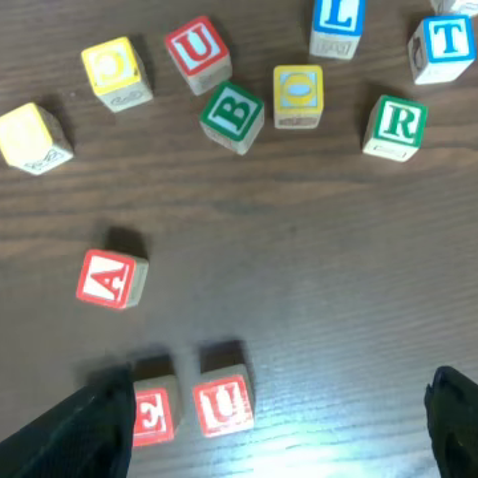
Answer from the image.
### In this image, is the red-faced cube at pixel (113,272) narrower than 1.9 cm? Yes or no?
no

